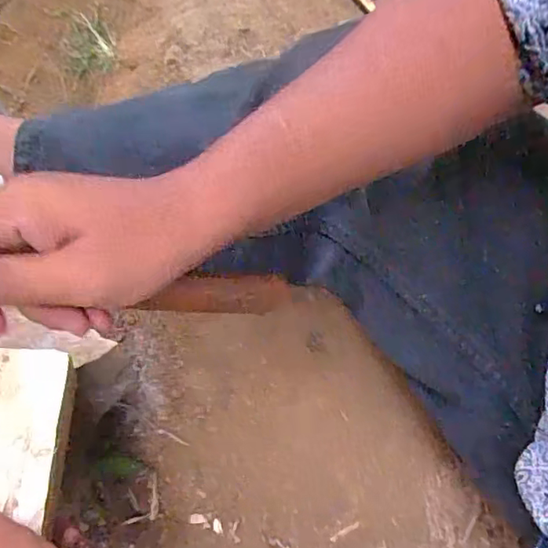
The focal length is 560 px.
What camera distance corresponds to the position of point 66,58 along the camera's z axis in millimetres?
736

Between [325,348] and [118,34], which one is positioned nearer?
[325,348]

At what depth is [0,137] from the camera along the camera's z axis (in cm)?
58.5

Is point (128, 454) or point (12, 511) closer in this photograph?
point (12, 511)

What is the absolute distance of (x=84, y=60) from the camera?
730 mm

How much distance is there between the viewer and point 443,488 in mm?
603

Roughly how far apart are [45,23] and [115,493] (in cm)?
59.7

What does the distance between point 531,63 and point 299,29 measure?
0.54m

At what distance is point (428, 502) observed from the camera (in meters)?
0.60

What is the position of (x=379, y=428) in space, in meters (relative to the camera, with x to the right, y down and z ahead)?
(0.119, 0.177, 0.628)

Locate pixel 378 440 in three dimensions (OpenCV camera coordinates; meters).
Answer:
(0.118, 0.190, 0.623)

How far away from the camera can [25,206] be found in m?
0.25

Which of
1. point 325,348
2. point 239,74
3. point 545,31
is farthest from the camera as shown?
point 325,348

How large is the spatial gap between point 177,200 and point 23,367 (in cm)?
20.9

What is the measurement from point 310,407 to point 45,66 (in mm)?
541

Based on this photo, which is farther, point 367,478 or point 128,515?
point 367,478

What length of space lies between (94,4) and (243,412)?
0.55 metres

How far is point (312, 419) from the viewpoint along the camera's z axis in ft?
2.03

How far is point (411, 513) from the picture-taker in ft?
1.93

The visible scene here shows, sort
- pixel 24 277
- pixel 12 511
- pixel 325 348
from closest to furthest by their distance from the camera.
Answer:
pixel 24 277 → pixel 12 511 → pixel 325 348

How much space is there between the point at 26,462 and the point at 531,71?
37.1 cm

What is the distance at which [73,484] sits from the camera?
1.721ft

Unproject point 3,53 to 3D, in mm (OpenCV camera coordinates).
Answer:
(-359, -284, 774)
